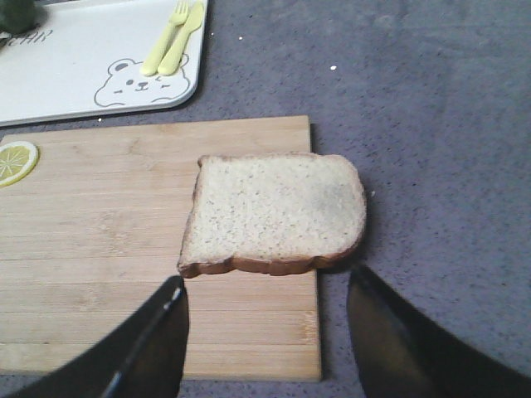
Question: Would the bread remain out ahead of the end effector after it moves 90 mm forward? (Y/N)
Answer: Y

